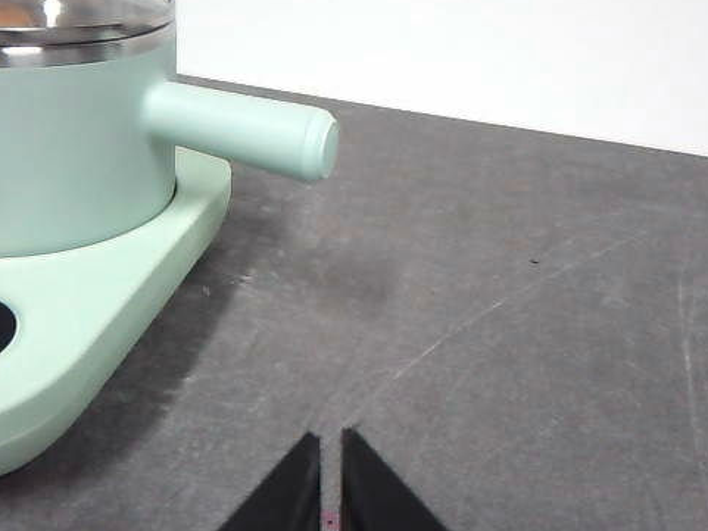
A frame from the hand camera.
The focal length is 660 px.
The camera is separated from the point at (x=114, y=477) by 25.4 cm.
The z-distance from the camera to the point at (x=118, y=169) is 29.0 cm.
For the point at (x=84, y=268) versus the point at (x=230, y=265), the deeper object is the point at (x=230, y=265).
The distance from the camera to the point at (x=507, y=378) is 34.1 cm.
